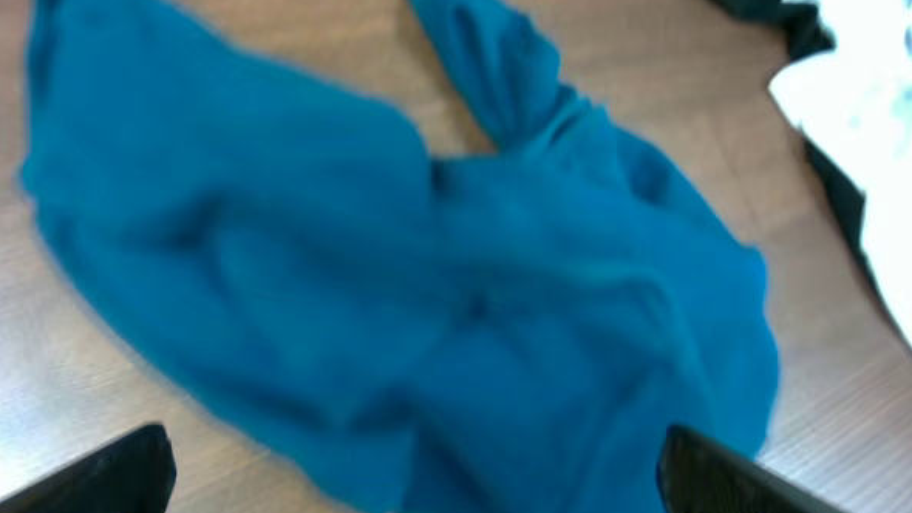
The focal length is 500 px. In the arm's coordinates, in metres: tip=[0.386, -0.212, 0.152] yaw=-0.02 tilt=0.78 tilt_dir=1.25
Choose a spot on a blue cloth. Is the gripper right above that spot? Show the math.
Blue cloth: at (455, 322)
Going straight down, the gripper lands at: (332, 430)
Gap right in the picture ≈ 0.055 m
Gap up in the picture ≈ 0.049 m
Picture right, in the arm's axes = (cos(yaw), sin(yaw)) = (cos(-0.02), sin(-0.02)) = (1.000, -0.020)
Picture up, in the arm's axes = (-sin(yaw), cos(yaw)) = (0.020, 1.000)
Move = gap right · picture right + gap up · picture up = 0.055 · (1.000, -0.020) + 0.049 · (0.020, 1.000) = (0.056, 0.048) m
New position = tip + move = (0.386, -0.212) + (0.056, 0.048) = (0.442, -0.164) m
Length of the move = √(0.056² + 0.048²) = 0.074 m
Lined up (within 0.02 m)? 0.074 ≥ 0.02, so no
